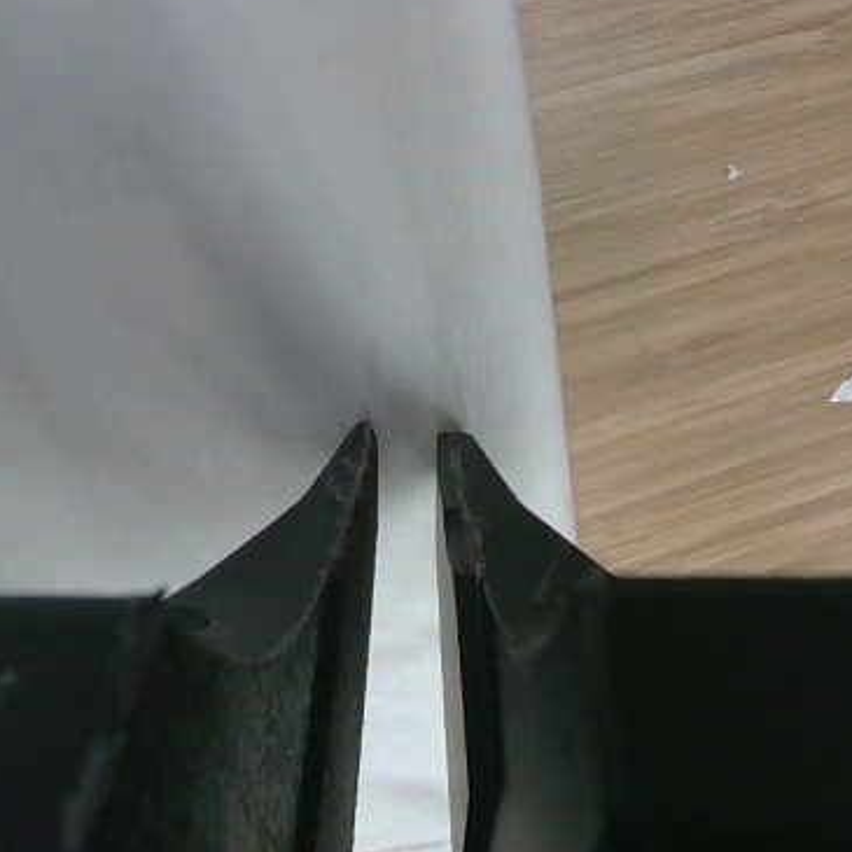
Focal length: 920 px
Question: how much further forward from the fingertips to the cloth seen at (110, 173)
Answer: Estimated 1.2 centimetres.

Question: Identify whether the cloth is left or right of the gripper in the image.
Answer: Left, I think.

